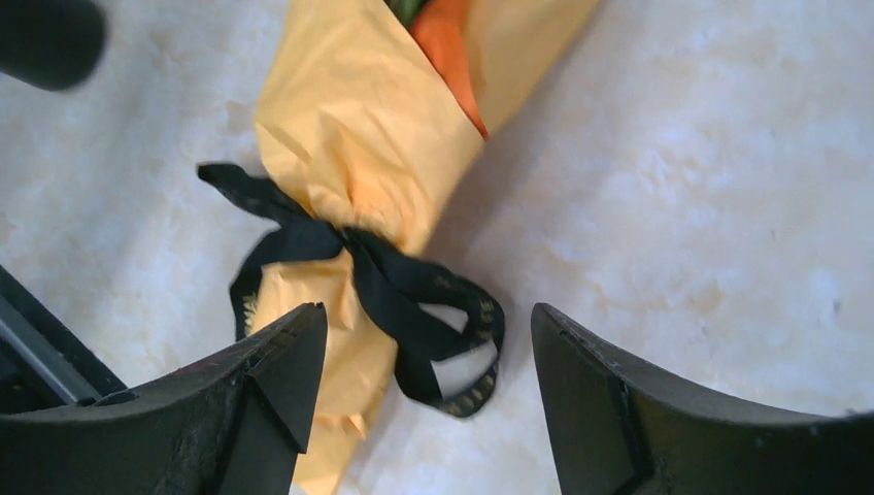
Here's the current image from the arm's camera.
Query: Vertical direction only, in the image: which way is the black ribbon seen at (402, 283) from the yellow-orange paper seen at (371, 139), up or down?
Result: down
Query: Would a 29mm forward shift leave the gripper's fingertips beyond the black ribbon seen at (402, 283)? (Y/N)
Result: N
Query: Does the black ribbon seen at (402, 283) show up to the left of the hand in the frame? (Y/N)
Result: Y
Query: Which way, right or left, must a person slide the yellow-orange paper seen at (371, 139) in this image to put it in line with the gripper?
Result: right
